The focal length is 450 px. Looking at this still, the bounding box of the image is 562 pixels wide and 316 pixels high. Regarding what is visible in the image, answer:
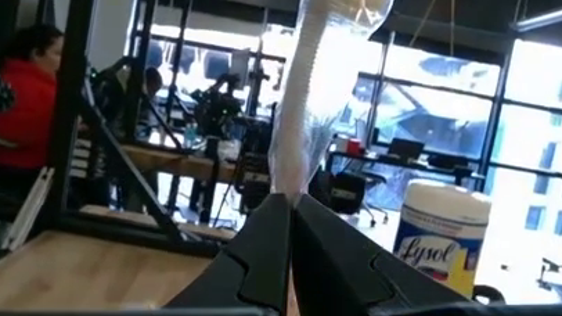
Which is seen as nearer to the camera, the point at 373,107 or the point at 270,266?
the point at 270,266

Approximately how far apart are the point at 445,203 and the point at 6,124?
2161mm

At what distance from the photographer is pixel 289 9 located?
173.62 inches

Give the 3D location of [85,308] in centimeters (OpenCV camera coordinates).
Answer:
(-23.3, 17.9, 52.9)

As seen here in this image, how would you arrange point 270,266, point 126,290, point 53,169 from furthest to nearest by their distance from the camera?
point 53,169 > point 126,290 > point 270,266

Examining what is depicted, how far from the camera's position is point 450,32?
4.558 meters

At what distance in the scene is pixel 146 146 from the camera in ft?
5.995

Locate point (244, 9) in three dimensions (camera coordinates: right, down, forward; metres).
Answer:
(-0.370, -1.491, 4.442)

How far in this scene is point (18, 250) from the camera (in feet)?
2.114

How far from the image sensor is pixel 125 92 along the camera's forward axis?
6.651ft

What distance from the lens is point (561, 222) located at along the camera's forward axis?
4.640 m

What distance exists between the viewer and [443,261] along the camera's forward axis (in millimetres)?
564

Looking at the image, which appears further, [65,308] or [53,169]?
[53,169]

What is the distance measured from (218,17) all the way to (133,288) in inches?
164.49

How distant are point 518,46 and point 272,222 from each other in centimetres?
519.4

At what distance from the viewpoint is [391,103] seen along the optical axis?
181.87 inches

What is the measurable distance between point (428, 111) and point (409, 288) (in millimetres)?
4824

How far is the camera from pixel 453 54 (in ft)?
15.002

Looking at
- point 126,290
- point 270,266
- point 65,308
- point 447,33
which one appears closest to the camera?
point 270,266

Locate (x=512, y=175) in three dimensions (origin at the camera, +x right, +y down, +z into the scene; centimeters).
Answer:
(232.2, 16.9, 466.4)

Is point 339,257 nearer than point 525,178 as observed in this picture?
Yes

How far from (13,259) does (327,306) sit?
0.667m

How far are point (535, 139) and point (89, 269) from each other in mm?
4913
